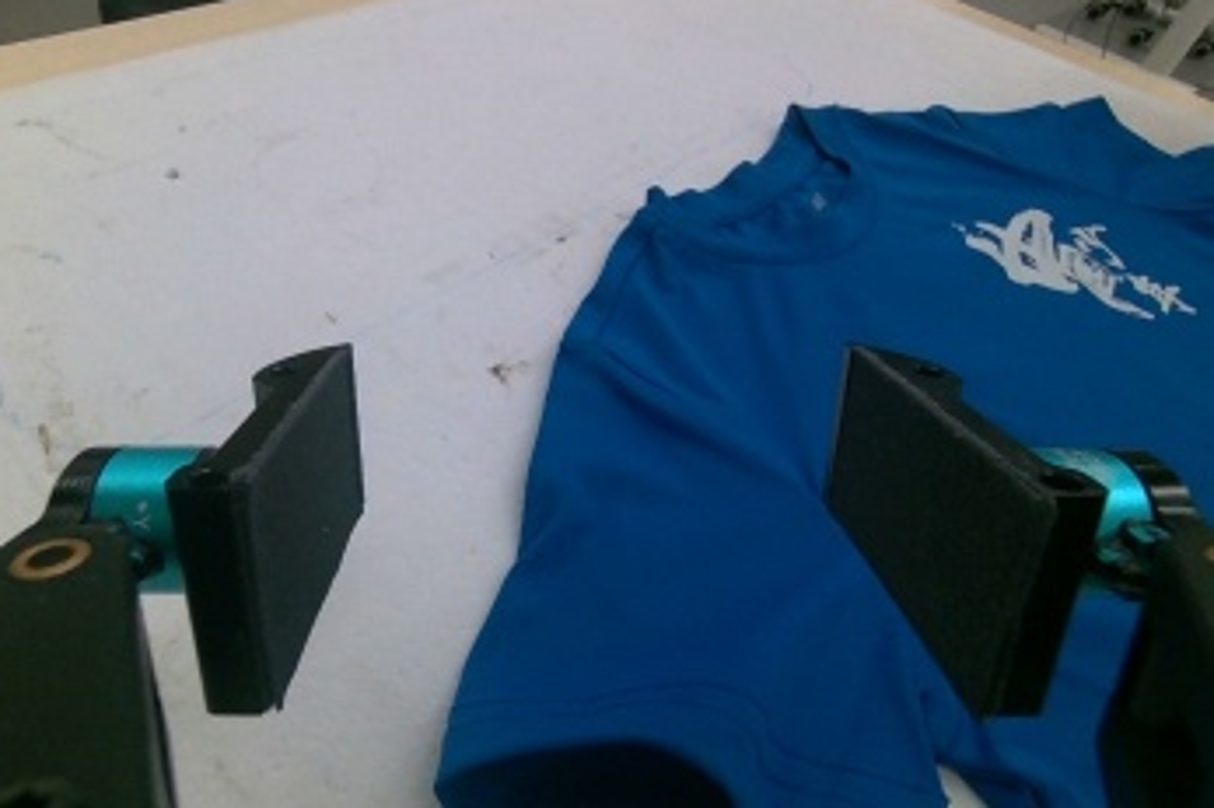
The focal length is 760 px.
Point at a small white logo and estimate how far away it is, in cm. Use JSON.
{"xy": [1072, 264], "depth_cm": 32.4}
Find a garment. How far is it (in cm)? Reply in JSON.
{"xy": [1009, 246], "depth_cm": 32.6}
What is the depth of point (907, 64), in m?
0.458
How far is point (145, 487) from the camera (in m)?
0.077
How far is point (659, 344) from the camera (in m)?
0.253
